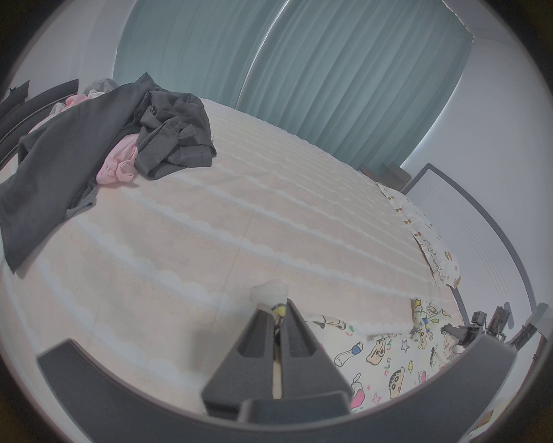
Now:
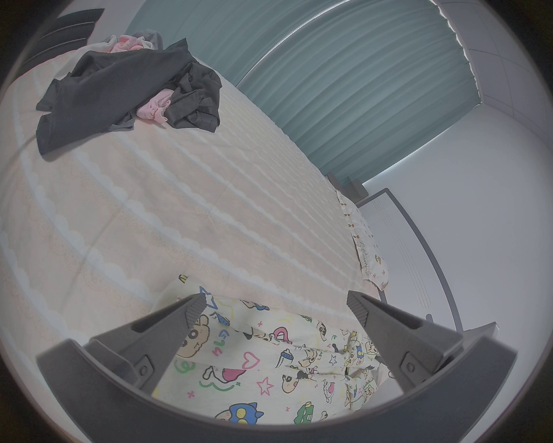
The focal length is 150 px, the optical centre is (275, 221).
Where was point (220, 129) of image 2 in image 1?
[219, 158]
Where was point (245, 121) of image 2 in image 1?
[252, 139]
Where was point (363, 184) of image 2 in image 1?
[401, 167]
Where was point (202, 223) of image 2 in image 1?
[207, 336]
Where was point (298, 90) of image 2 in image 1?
[299, 89]
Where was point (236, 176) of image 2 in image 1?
[252, 221]
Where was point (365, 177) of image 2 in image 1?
[400, 158]
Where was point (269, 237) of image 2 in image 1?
[324, 308]
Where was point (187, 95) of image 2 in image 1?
[157, 132]
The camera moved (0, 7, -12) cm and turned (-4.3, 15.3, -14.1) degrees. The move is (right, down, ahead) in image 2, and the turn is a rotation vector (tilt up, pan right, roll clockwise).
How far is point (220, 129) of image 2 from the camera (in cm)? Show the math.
Same point in image 1: (219, 158)
Lens distortion: too large to triangulate
Depth ≈ 38.1 cm
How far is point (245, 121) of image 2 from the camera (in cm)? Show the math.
Same point in image 1: (252, 139)
Lens distortion: too large to triangulate
Depth ≈ 56.2 cm
